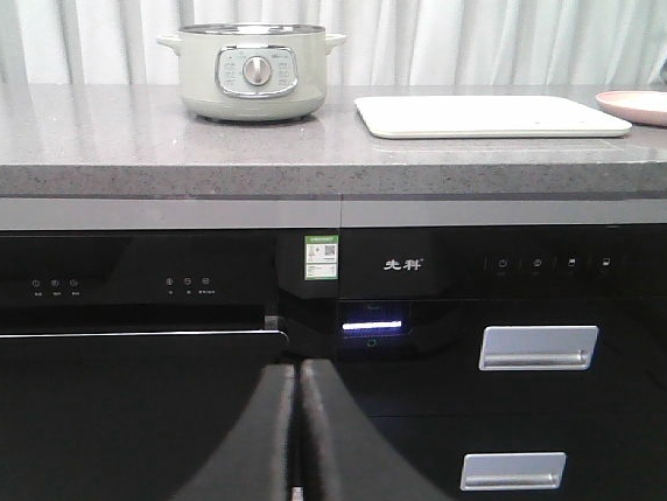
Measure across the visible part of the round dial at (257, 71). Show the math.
Real span ≈ 4.1 cm
Edge pixels: (247, 60), (267, 81)
Span in pixels = √((267 − 247)² + (81 − 60)²) = 29 px
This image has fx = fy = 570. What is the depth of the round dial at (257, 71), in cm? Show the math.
Distance = focal length × real span ÷ span in pixels = 570 × 4.1 ÷ 29 = 80.6 cm
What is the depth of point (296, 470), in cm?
11.6
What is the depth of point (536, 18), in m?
1.25
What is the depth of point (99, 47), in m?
1.25
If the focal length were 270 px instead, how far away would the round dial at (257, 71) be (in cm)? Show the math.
Distance = focal length × real span ÷ span in pixels = 270 × 4.1 ÷ 29 = 38.2 cm
